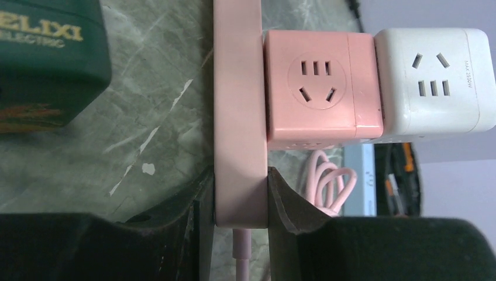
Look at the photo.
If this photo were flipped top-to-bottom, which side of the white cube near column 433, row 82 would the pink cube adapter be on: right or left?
Left.
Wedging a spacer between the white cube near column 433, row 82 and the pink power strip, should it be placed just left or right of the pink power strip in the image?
Right.
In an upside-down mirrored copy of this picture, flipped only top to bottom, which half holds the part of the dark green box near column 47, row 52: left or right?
Left.
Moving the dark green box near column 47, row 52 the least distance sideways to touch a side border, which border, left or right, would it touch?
Left.
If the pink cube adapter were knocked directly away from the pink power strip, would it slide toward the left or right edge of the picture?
Right.
